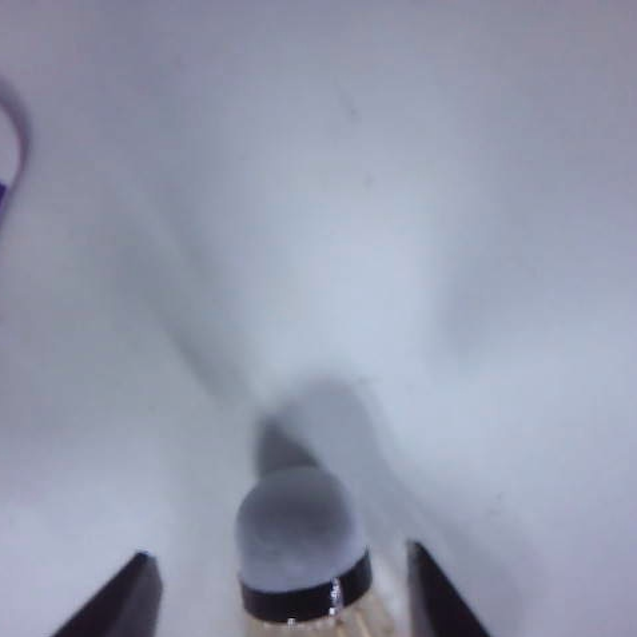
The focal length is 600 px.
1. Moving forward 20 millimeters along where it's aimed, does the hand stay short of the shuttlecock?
No.
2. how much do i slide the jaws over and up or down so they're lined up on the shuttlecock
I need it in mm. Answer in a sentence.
For the TCP to aim directly at the shuttlecock, the required in-plane correction is 3 millimeters to the right and 18 millimeters down.
